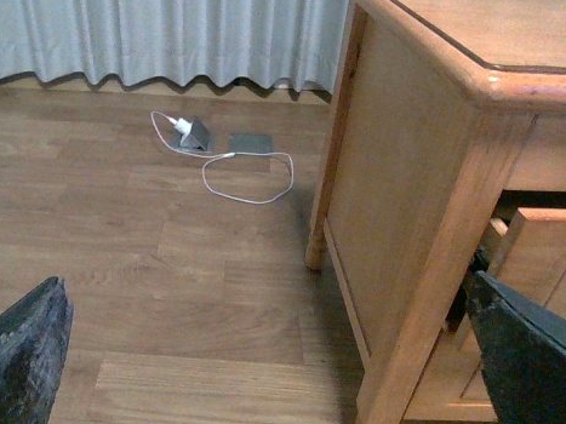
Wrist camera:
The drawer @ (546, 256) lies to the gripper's right.
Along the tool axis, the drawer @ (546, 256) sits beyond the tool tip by 239 millimetres.
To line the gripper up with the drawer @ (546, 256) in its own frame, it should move 262 millimetres right and 167 millimetres down.
